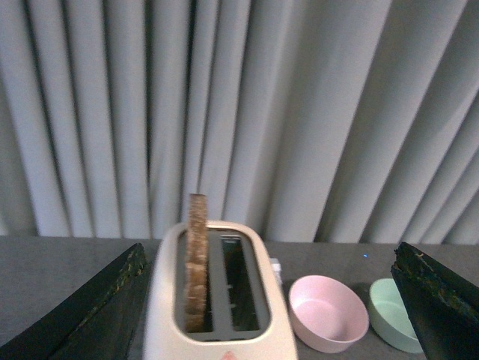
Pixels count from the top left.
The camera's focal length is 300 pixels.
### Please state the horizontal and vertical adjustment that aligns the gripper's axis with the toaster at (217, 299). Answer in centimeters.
To line the gripper up with the toaster at (217, 299) in its own frame, it should move 3.0 centimeters left and 17.1 centimeters down.

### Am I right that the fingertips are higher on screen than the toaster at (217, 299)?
Yes.

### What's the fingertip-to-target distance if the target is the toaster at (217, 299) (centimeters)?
The gap from the gripper tips to the toaster at (217, 299) is around 21.0 centimeters.

